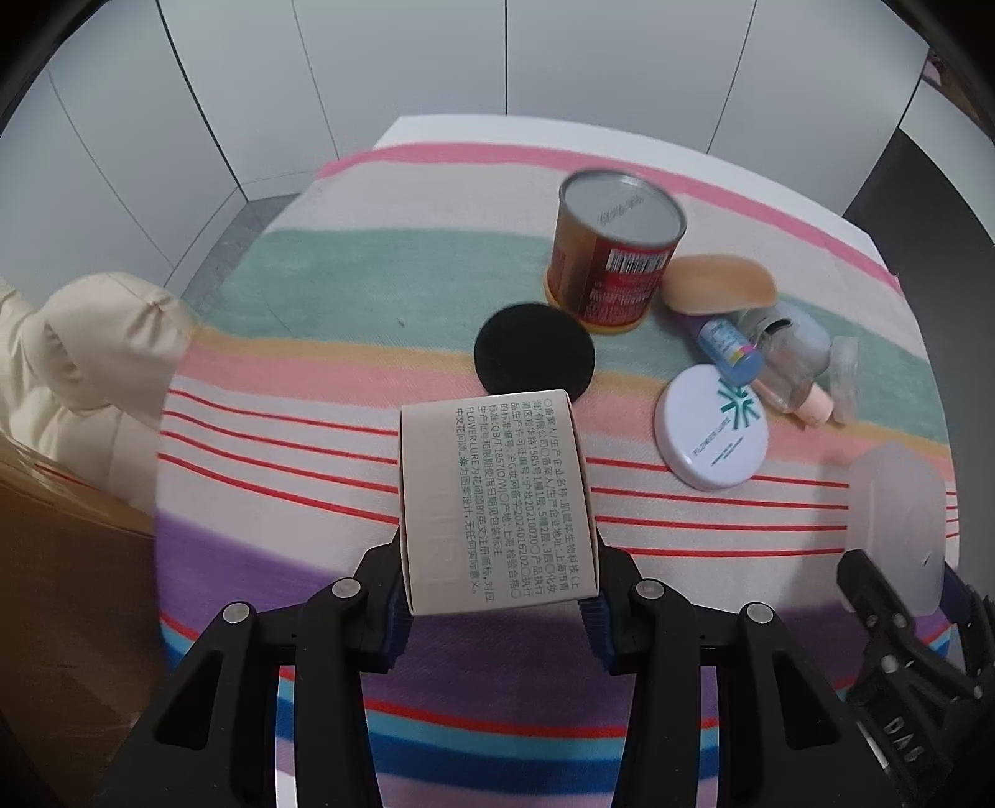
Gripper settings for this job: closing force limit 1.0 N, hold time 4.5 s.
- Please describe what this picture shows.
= The picture shows a black two-jawed gripper holding a small printed box above a table covered with a striped cloth, on which a metal can, a black disc, a round white item and several small containers are placed.
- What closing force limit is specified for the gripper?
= The specified closing force limit is 1.0 N.
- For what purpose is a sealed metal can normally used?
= It is normally used to store and preserve food or drink.
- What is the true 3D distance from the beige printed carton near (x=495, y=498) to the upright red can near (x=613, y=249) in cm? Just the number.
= 10.5
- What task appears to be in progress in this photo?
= An item appears to be being picked up or placed by the gripper over the table.
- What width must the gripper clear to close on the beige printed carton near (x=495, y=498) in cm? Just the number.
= 4.2
